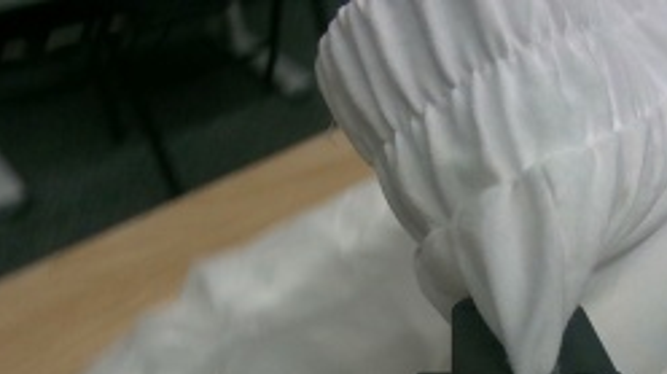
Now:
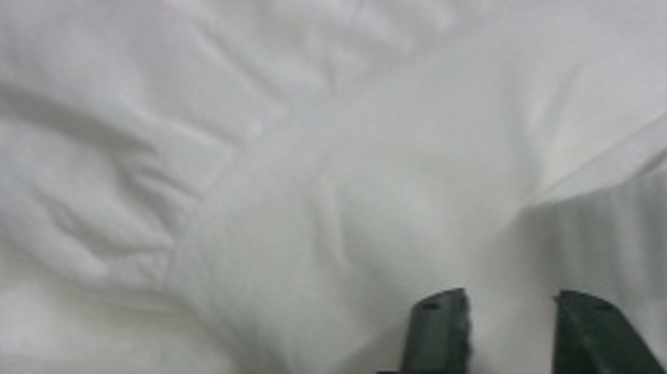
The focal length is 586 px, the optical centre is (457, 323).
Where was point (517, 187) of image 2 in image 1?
out of view
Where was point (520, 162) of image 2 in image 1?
out of view
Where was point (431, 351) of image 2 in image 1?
on the gripper
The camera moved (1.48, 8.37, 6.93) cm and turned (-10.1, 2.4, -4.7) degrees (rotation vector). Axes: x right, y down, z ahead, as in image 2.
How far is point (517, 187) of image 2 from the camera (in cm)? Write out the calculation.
In image 1: out of view, so can't triangulate
Depth by eye ~ 18.7 cm
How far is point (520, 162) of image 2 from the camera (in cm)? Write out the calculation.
In image 1: out of view, so can't triangulate
Depth by eye ~ 19.2 cm
